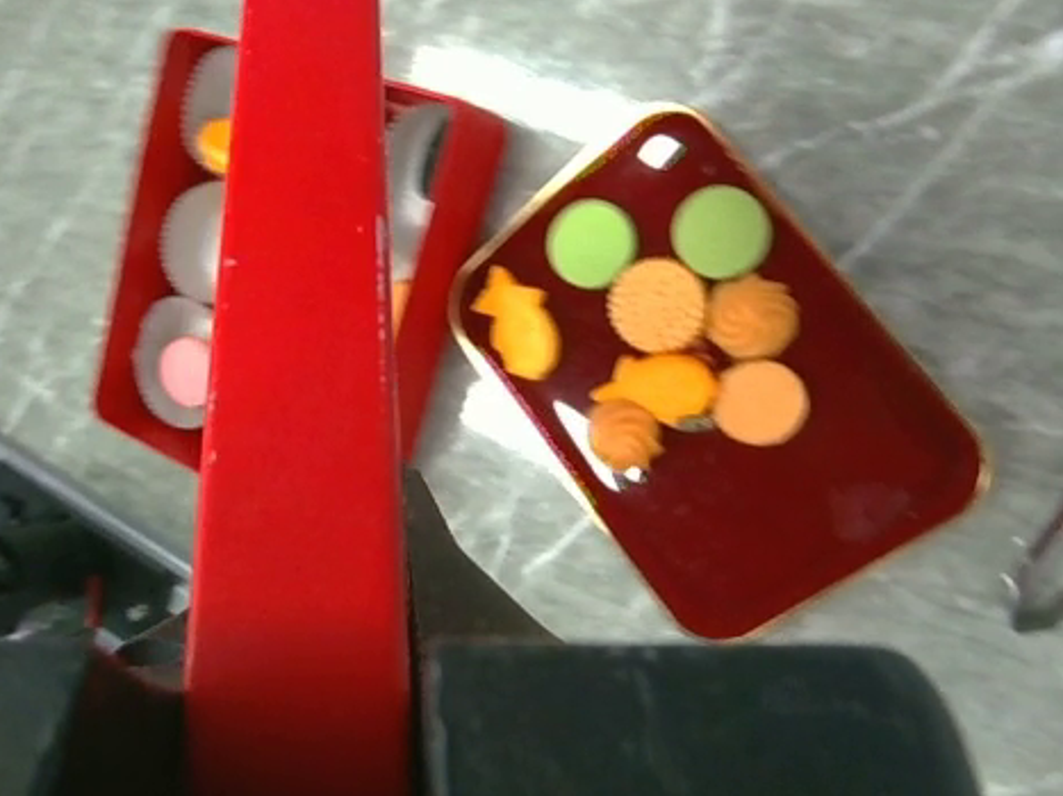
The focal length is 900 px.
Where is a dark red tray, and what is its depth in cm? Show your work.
Pixel: (740, 531)
Endpoints: (556, 180), (858, 570)
Size in pixels = sqrt((858 - 556)**2 + (570 - 180)**2) = 493 px
Physical size ~ 24.4 cm
Distance from the camera = focal length * physical size / size in pixels = 900 * 24.4 / 493 = 44.5 cm
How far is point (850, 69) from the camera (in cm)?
41.1
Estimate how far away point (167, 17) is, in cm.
59.1
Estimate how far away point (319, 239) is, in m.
0.08
